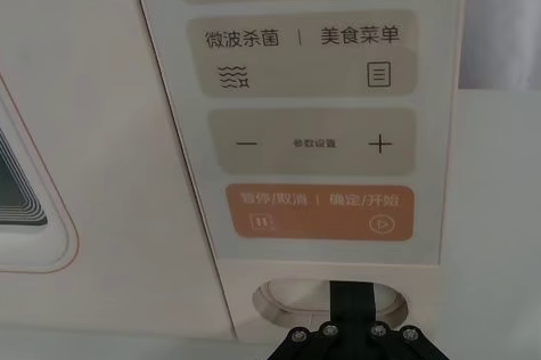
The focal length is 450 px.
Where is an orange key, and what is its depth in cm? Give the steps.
Position in the image: (320, 210)
Opposite edges: (230, 211), (413, 213)
Size in the image = √((413 - 230)² + (213 - 211)²) = 183 px
Real size ≈ 5.9 cm
Distance from the camera = focal length × real size / size in the image = 450 × 5.9 / 183 = 14.5 cm
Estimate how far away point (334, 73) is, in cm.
11.7
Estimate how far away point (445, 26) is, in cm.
10.8
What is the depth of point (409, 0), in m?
0.105
